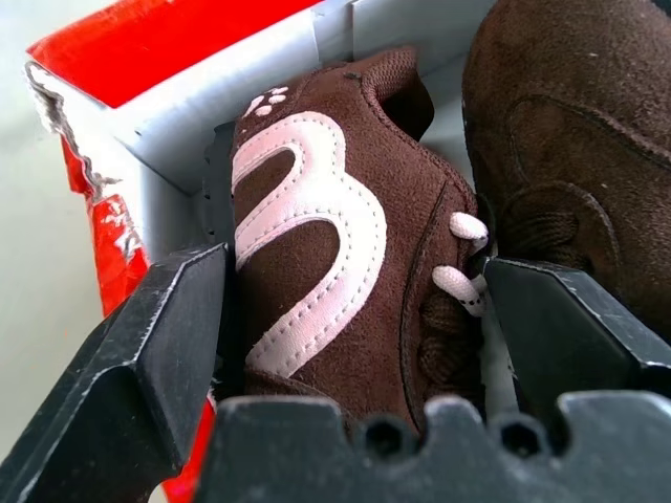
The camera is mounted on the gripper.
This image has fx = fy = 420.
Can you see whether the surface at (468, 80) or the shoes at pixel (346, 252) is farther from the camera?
surface at (468, 80)
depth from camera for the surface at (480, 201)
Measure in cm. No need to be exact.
11
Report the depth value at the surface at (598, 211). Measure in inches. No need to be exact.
3
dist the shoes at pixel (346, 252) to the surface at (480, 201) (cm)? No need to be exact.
4
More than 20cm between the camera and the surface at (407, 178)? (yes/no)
No.
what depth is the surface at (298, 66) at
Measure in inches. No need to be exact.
5
